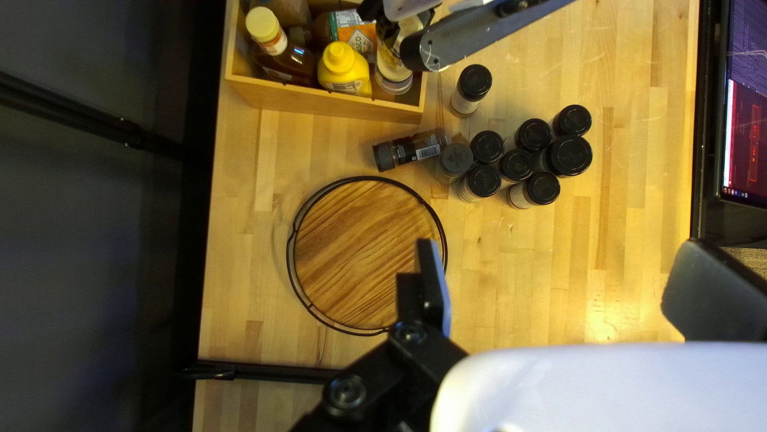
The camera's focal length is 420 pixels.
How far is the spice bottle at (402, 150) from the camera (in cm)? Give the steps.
True size ≈ 11.5 cm
Edges: (375, 159), (446, 137)
Size in the image = √((446 − 375)² + (159 − 137)²) = 74 px
Distance = focal length × true size ÷ size in the image = 420 × 11.5 ÷ 74 = 65.3 cm
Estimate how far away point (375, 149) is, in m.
0.638
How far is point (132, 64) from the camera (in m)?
0.719
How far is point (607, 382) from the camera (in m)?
0.073
